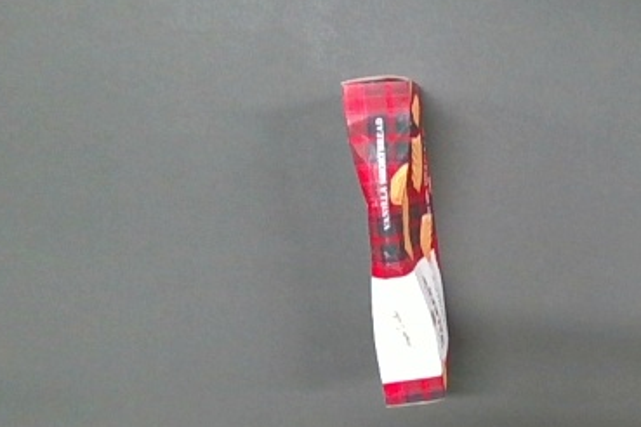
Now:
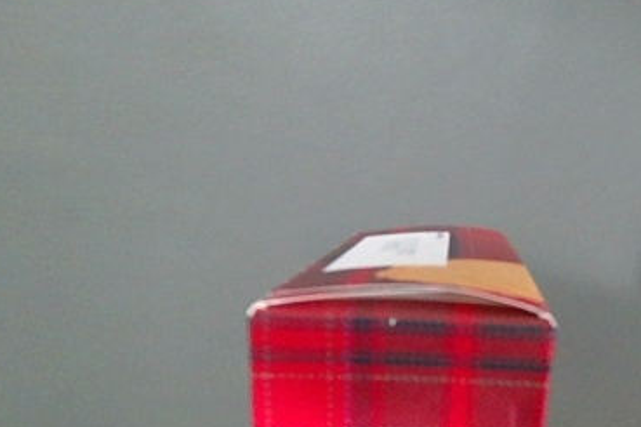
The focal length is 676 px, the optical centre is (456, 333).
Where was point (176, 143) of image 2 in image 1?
[288, 193]
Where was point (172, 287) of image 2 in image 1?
[297, 330]
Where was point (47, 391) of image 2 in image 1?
out of view
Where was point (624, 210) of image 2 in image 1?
out of view
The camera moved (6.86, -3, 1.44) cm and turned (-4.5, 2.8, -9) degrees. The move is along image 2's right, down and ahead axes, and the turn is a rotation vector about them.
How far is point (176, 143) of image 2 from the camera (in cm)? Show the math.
In image 1: (288, 193)
Lens distortion: small
With the camera's turn undone = (288, 193) rotated by (4.5, -2.8, 9) degrees = (278, 106)
Disparity in x = 278 - 176 = 102 px
Pixels from centre = 278 - 456 = -178 px
Depth = (focal length * move right - pixels from centre * move ahead) / disparity = (676 * 6.86 - (-178) * 1.44) / 102 = (4637.36 - (-256.32)) / 102 = 4893.68 / 102 = 48.0 cm
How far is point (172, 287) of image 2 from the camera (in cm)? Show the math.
In image 1: (297, 330)
Lens distortion: small
With the camera's turn undone = (297, 330) rotated by (4.5, -2.8, 9) degrees = (268, 249)
Disparity in x = 268 - 172 = 96 px
Pixels from centre = 268 - 456 = -188 px
Depth = (focal length * move right - pixels from centre * move ahead) / disparity = (676 * 6.86 - (-188) * 1.44) / 96 = (4637.36 - (-270.72)) / 96 = 4908.08 / 96 = 51.1 cm
